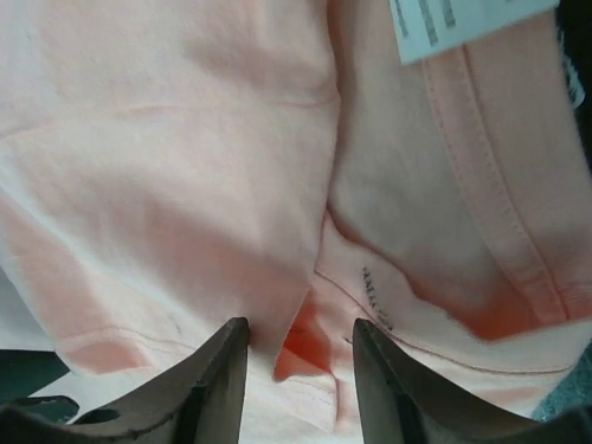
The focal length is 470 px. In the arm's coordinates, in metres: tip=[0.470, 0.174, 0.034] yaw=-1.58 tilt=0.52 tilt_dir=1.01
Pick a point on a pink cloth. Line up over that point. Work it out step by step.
Pink cloth: pixel (182, 155)
Spot straight below the gripper: (323, 294)
Offset right in the image ≈ -0.050 m
Offset up in the image ≈ 0.045 m
Image right, in the arm's axes = (cos(yaw), sin(yaw)) = (cos(-1.58), sin(-1.58)) = (-0.009, -1.000)
Image up, in the arm's axes = (-sin(yaw), cos(yaw)) = (1.000, -0.009)
Move = offset right * image right + offset up * image up = -0.050 * (-0.009, -1.000) + 0.045 * (1.000, -0.009) = (0.045, 0.050) m
New position = tip + move = (0.470, 0.174) + (0.045, 0.050) = (0.515, 0.224) m
Distance to move = sqrt(0.045^2 + 0.050^2) = 0.067 m
Already lined up (within 0.02 m)? 0.067 >= 0.02, so no
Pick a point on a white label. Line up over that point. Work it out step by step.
White label: pixel (439, 14)
Spot straight below the gripper: (323, 294)
Offset right in the image ≈ 0.029 m
Offset up in the image ≈ 0.090 m
Image right, in the arm's axes = (cos(yaw), sin(yaw)) = (cos(-1.58), sin(-1.58)) = (-0.009, -1.000)
Image up, in the arm's axes = (-sin(yaw), cos(yaw)) = (1.000, -0.009)
Move = offset right * image right + offset up * image up = 0.029 * (-0.009, -1.000) + 0.090 * (1.000, -0.009) = (0.090, -0.030) m
New position = tip + move = (0.470, 0.174) + (0.090, -0.030) = (0.560, 0.144) m
Distance to move = sqrt(0.090^2 + (-0.030)^2) = 0.095 m
Already lined up (within 0.02 m)? 0.095 >= 0.02, so no
